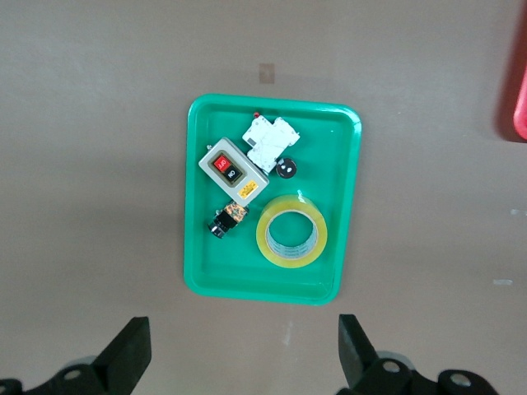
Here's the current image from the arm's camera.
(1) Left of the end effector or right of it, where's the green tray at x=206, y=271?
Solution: left
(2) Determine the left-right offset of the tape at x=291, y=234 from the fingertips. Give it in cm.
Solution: right 5.4 cm
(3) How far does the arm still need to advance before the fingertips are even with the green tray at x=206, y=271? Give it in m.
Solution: 0.395 m
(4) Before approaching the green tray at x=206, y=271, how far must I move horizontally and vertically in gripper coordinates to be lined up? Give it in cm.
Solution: left 9.7 cm and down 9.9 cm
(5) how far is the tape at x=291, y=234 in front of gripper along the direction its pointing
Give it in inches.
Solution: 15.1 in
